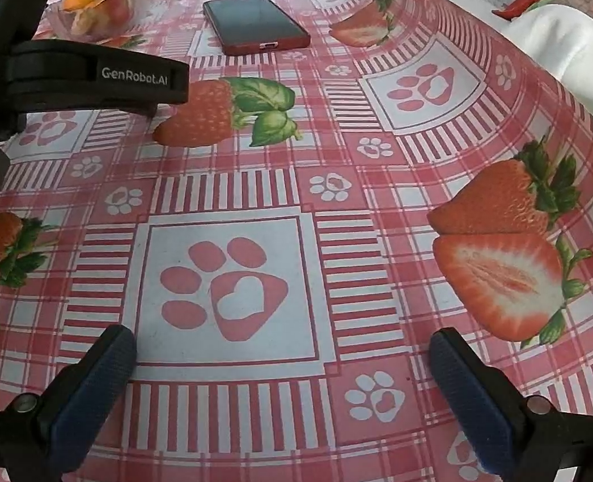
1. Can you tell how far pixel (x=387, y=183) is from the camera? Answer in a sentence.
Pixel (x=387, y=183) lies at roughly 16.2 cm from the camera.
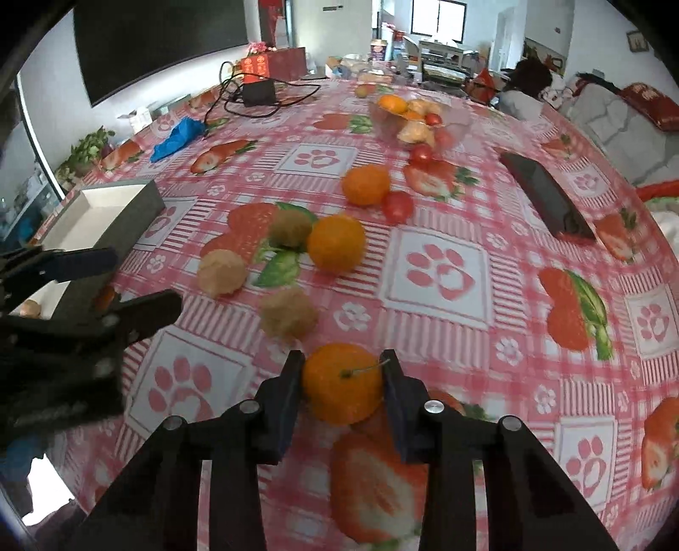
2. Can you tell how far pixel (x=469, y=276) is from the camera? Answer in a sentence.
Pixel (x=469, y=276) lies at roughly 16.0 cm from the camera.
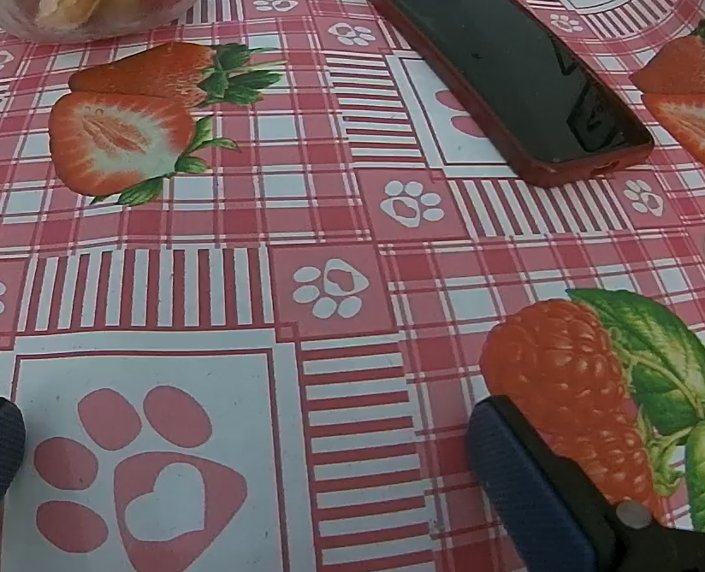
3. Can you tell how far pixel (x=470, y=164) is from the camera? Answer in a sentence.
Pixel (x=470, y=164) lies at roughly 17.0 cm from the camera.
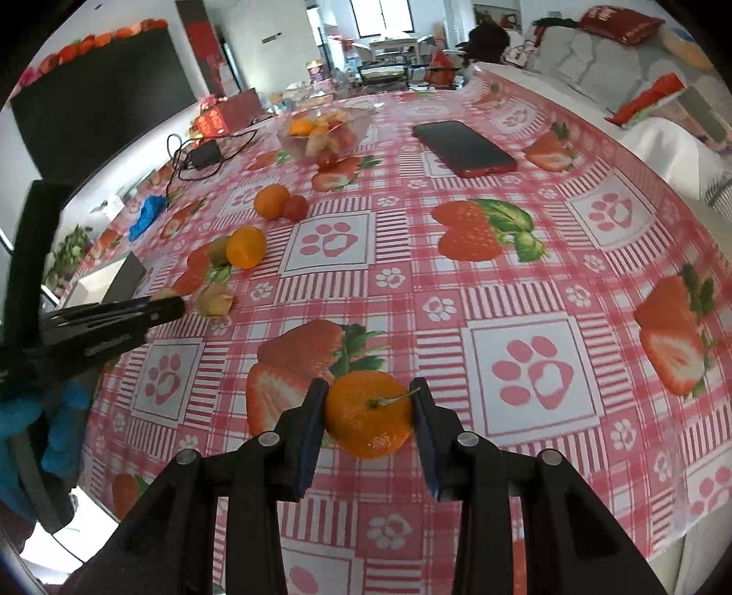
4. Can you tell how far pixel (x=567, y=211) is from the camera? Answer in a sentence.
Pixel (x=567, y=211) lies at roughly 19.4 cm from the camera.
